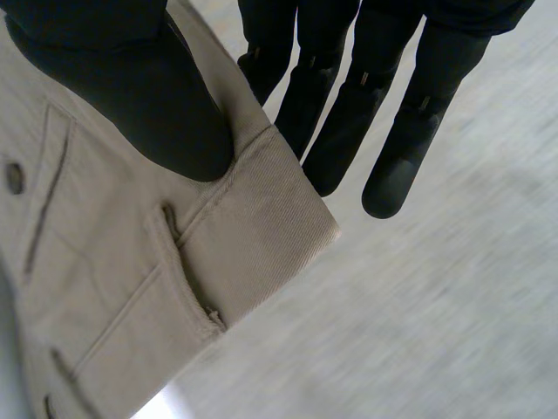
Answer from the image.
Checking the point at (471, 349) against the point at (377, 133), the farther from the camera turns out to be the point at (377, 133).
Of the point at (493, 83) and the point at (553, 250), the one farther from the camera is the point at (493, 83).
The distance separating the point at (471, 349) and the point at (227, 337) is roughly 31.0 cm.
The camera sees the point at (505, 158) at a depth of 48.3 cm.
